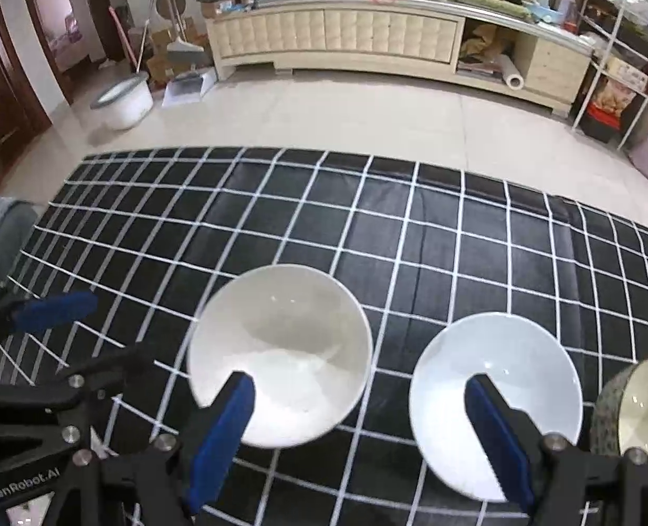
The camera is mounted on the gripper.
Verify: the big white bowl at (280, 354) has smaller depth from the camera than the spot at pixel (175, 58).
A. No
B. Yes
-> B. Yes
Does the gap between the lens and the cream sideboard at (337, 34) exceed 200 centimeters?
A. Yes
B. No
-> B. No
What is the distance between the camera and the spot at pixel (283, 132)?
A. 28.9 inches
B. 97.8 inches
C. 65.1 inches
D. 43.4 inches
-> D. 43.4 inches
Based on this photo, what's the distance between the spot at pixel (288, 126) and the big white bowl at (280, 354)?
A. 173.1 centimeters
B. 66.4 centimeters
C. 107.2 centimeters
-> C. 107.2 centimeters
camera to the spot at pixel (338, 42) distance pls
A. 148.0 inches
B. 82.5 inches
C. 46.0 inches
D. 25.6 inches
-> C. 46.0 inches
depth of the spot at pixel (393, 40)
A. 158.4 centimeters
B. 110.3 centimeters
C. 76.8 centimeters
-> B. 110.3 centimeters
